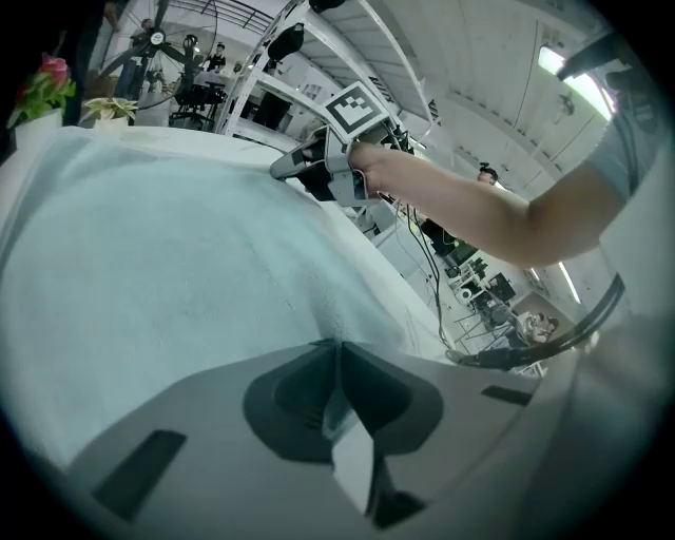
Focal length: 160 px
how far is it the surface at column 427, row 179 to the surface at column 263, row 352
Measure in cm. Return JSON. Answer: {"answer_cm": 24.8}
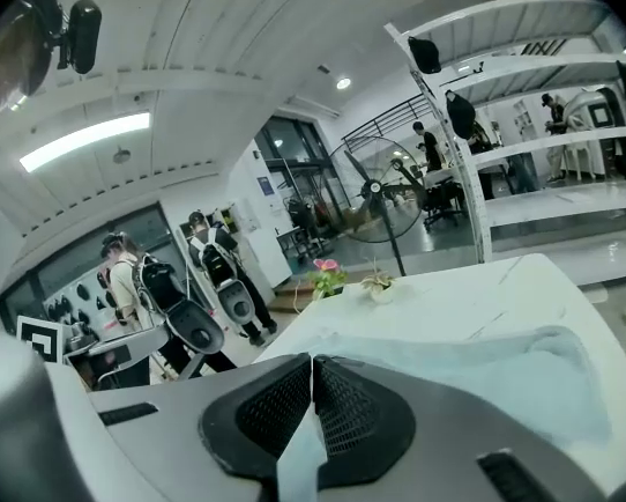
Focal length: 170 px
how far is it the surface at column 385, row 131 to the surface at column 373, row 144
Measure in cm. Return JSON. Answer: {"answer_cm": 601.5}
